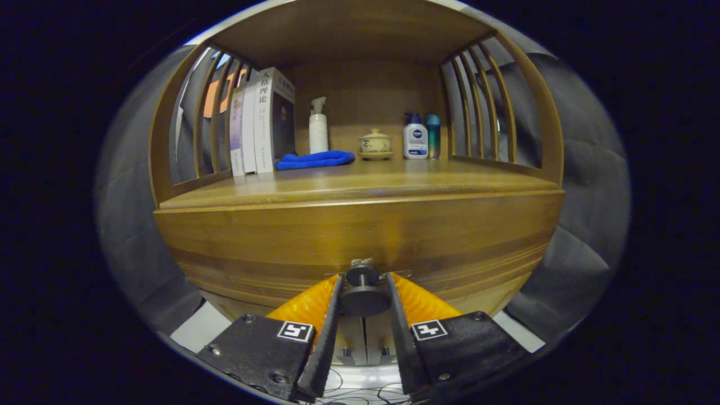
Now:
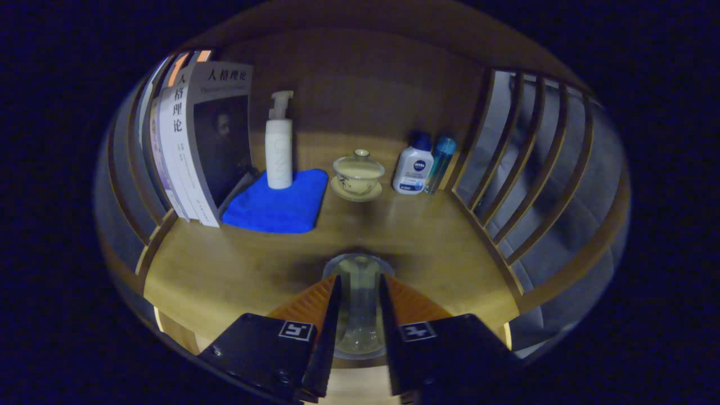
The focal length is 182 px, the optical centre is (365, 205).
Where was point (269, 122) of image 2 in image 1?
[311, 116]
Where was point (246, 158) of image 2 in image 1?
[292, 145]
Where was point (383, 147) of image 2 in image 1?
[389, 130]
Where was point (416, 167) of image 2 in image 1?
[416, 135]
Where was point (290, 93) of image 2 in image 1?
[323, 98]
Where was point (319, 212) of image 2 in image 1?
[352, 162]
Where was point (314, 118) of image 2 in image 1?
[339, 116]
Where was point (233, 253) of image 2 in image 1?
[286, 172]
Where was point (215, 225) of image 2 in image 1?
[269, 170]
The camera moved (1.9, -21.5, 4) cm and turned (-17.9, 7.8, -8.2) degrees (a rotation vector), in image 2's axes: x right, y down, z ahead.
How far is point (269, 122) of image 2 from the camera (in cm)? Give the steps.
In image 1: (311, 116)
Lens distortion: too large to triangulate
Depth by eye: about 21.0 cm
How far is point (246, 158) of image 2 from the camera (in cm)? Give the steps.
In image 1: (292, 145)
Lens distortion: too large to triangulate
Depth by eye: about 26.8 cm
